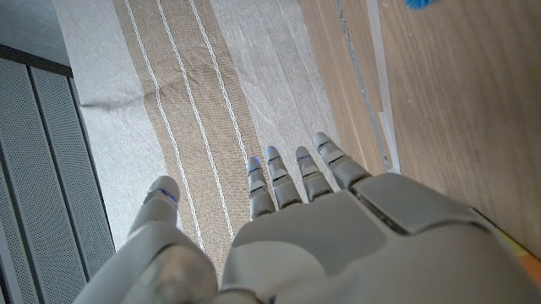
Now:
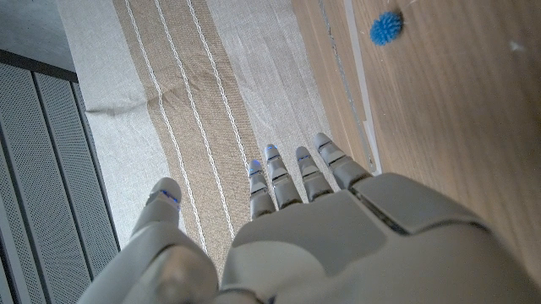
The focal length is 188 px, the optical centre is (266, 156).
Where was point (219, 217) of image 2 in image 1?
[218, 217]
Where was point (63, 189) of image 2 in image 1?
[59, 187]
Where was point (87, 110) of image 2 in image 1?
[81, 104]
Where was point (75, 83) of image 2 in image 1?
[72, 78]
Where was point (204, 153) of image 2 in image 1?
[203, 150]
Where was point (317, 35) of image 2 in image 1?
[325, 22]
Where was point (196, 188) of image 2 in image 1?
[194, 187]
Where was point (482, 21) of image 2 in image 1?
out of view
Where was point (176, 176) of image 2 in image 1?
[173, 173]
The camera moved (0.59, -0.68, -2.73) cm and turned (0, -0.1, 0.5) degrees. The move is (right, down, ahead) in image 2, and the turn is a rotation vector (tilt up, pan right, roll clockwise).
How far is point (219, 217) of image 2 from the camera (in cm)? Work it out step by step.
Same point in image 1: (218, 217)
Lens distortion: small
With the camera's turn undone = (218, 217) rotated by (0, 0.1, -0.5) degrees = (219, 217)
Shift in x = 219 - 219 = 0 px, too small to triangulate
Depth ≈ 61.9 cm
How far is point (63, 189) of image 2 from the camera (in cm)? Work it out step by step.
Same point in image 1: (59, 187)
Lens distortion: small
With the camera's turn undone = (59, 187) rotated by (0, 0.1, -0.5) degrees = (60, 189)
Shift in x = 60 - 63 = -3 px, too small to triangulate
Depth ≈ 116.3 cm
